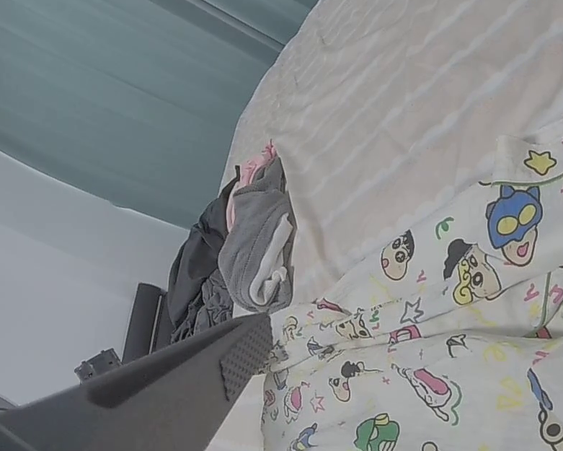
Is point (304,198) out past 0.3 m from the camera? yes
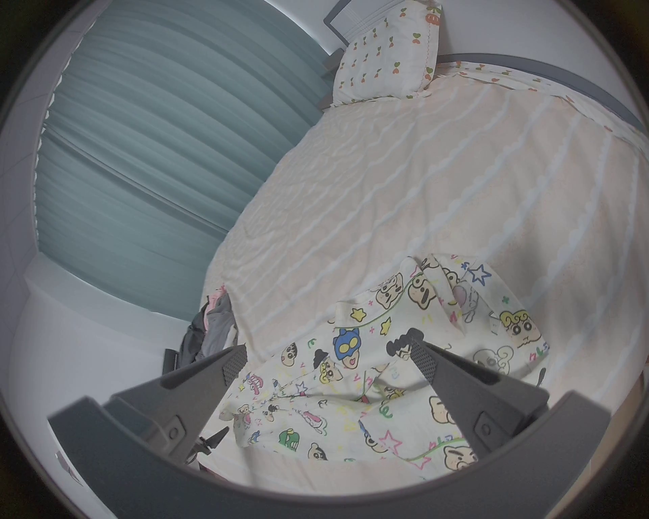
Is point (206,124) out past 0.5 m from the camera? yes
